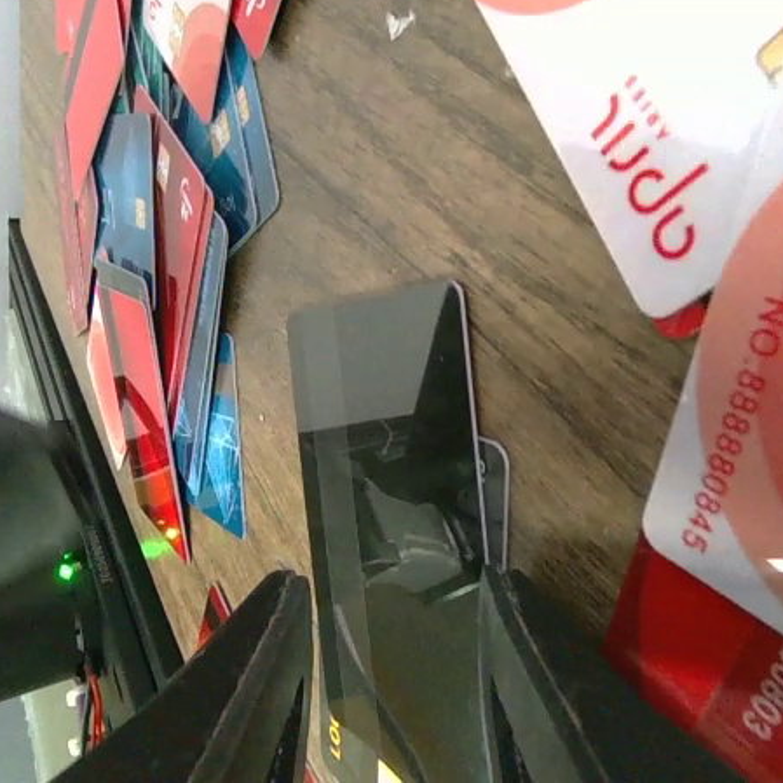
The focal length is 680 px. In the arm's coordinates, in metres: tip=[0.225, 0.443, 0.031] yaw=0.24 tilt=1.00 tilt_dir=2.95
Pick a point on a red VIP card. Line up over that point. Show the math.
Red VIP card: at (719, 670)
Going straight down, the gripper lands at: (468, 587)
Error right in the picture ~ 0.039 m
Error up in the picture ~ 0.005 m, ignoring height (the point only appears below the landing spot because of the viewpoint)
Picture right, in the arm's axes = (cos(yaw), sin(yaw)) = (cos(0.24), sin(0.24)) = (0.971, 0.238)
Picture up, in the arm's axes = (-sin(yaw), cos(yaw)) = (-0.238, 0.971)
Move = error right * picture right + error up * picture up = 0.039 * (0.971, 0.238) + 0.005 * (-0.238, 0.971) = (0.037, 0.014) m
Target = tip + move = (0.225, 0.443) + (0.037, 0.014) = (0.262, 0.457) m
Distance to move = sqrt(0.037**2 + 0.014**2) = 0.040 m
Lined up to begin with (within 0.02 m)? 0.040 >= 0.02, so no
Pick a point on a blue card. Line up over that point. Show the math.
Blue card: at (222, 478)
Going straight down, the gripper lands at: (468, 587)
Error right in the picture ~ -0.097 m
Error up in the picture ~ -0.003 m
Picture right, in the arm's axes = (cos(yaw), sin(yaw)) = (cos(0.24), sin(0.24)) = (0.971, 0.238)
Picture up, in the arm's axes = (-sin(yaw), cos(yaw)) = (-0.238, 0.971)
Move = error right * picture right + error up * picture up = -0.097 * (0.971, 0.238) + (-0.003) * (-0.238, 0.971) = (-0.093, -0.026) m
Target = tip + move = (0.225, 0.443) + (-0.093, -0.026) = (0.132, 0.417) m
Distance to move = sqrt((-0.093)**2 + (-0.026)**2) = 0.097 m
Lined up to begin with (within 0.02 m)? 0.097 >= 0.02, so no
